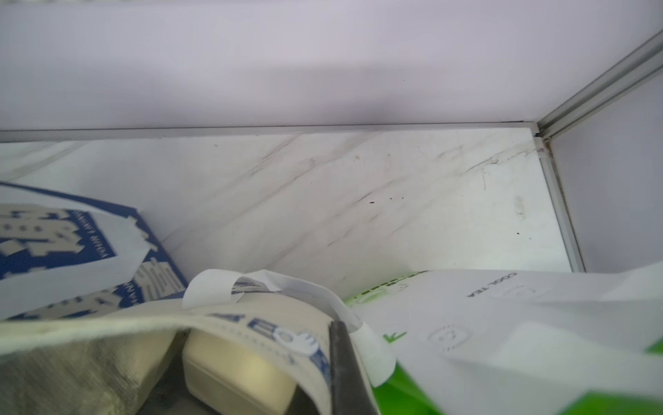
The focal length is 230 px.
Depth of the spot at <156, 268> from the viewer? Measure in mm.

Roughly 299 mm.

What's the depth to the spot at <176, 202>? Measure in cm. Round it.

38 cm, roughly.

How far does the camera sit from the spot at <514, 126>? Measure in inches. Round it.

Looks like 17 in.

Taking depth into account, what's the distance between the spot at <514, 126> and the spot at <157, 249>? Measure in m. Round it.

My estimate is 0.62 m.

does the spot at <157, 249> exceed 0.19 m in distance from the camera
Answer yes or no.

yes

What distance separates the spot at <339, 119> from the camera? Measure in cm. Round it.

That's 42 cm.

